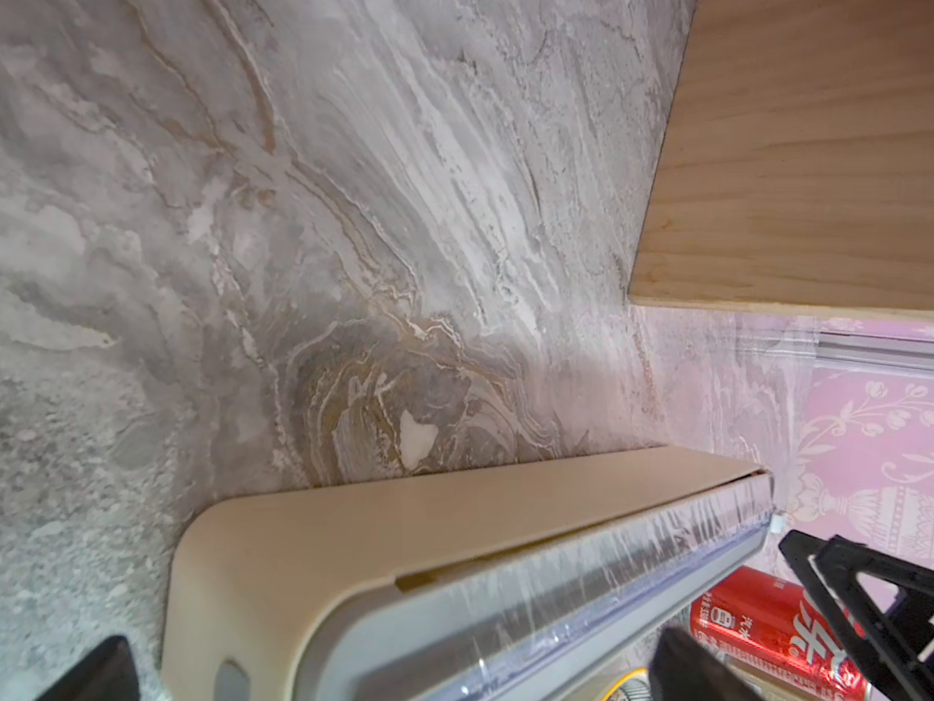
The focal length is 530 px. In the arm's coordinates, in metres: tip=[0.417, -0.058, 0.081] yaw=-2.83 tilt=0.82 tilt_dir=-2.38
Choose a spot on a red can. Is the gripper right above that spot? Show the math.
Red can: at (755, 618)
Going straight down, the gripper lands at: (373, 638)
Gap right in the image ≈ 0.383 m
Gap up in the image ≈ -0.173 m (measured parallel to the ground, though from here the point appears above the landing spot)
Image right, in the arm's axes = (cos(yaw), sin(yaw)) = (cos(-2.83), sin(-2.83)) = (-0.952, -0.307)
Image up, in the arm's axes = (-sin(yaw), cos(yaw)) = (0.307, -0.952)
Move = gap right × image right + gap up × image up = 0.383 × (-0.952, -0.307) + (-0.173) × (0.307, -0.952) = (-0.418, 0.047) m
New position = tip + move = (0.417, -0.058) + (-0.418, 0.047) = (-0.001, -0.011) m
Distance to move = √((-0.418)² + 0.047²) = 0.421 m
Lined up (within 0.02 m)? 0.421 ≥ 0.02, so no
